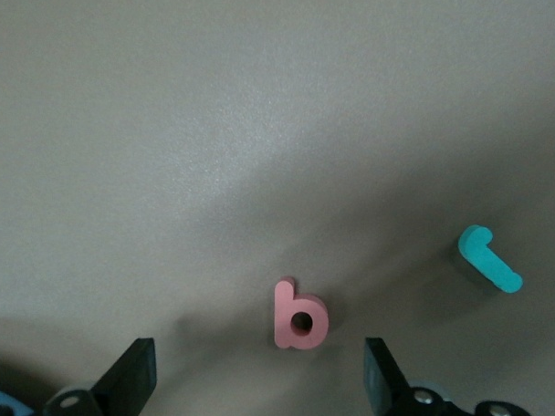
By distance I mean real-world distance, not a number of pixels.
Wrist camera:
A straight line from pixel x=392, y=237 to pixel x=209, y=387 would be 11.6 cm long.
The camera sees pixel x=209, y=387 at a depth of 17.5 cm.
A string stretched from pixel x=463, y=264 to pixel x=226, y=404 would measure 13.3 cm.
By my estimate, pixel x=392, y=237 is 16.0 cm from the camera.
Pixel x=90, y=52 lies at a distance from pixel x=344, y=296 of about 16.4 cm.
In this image, the depth of pixel x=90, y=52 is roughly 16.4 cm.
